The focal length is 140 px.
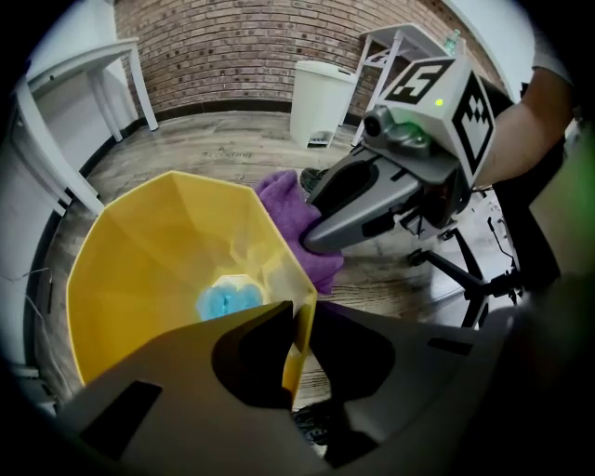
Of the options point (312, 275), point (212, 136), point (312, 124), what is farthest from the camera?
point (212, 136)

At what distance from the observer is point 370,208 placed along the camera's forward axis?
0.09 metres

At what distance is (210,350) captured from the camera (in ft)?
0.12

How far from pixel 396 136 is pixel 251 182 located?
1.665 ft

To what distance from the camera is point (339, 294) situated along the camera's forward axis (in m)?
0.36

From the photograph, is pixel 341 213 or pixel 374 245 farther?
pixel 374 245

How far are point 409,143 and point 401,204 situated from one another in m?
0.04

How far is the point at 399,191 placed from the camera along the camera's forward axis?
0.255ft

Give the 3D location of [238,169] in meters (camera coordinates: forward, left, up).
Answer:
(0.529, 0.247, 0.268)

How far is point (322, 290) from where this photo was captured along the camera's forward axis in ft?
0.57

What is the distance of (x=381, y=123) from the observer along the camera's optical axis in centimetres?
8.5

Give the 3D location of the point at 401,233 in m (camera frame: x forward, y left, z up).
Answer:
(0.505, -0.428, 0.000)

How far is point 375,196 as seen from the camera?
0.09 meters

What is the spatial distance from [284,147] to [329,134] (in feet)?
0.82

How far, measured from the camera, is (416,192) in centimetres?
8.3

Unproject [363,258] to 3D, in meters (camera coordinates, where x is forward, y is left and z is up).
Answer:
(0.423, -0.209, -0.080)

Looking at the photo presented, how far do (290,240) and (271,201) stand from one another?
39mm

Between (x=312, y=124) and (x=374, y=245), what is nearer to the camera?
(x=374, y=245)

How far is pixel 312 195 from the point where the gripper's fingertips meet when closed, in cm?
10.0

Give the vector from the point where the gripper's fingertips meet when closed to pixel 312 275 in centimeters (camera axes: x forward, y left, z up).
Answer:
(3.7, -0.8, 0.8)

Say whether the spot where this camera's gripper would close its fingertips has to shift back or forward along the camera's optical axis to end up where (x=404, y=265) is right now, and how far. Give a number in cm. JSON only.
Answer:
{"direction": "forward", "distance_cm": 32.8}

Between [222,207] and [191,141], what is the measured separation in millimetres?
875

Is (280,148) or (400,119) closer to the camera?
(400,119)

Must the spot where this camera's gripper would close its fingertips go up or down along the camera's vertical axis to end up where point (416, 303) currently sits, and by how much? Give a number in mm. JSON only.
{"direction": "down", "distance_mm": 191}

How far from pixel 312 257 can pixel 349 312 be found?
2.78 inches

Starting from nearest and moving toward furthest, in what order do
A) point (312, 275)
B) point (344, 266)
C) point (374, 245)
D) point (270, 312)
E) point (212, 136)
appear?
1. point (270, 312)
2. point (312, 275)
3. point (344, 266)
4. point (374, 245)
5. point (212, 136)

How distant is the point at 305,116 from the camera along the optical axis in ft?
1.83
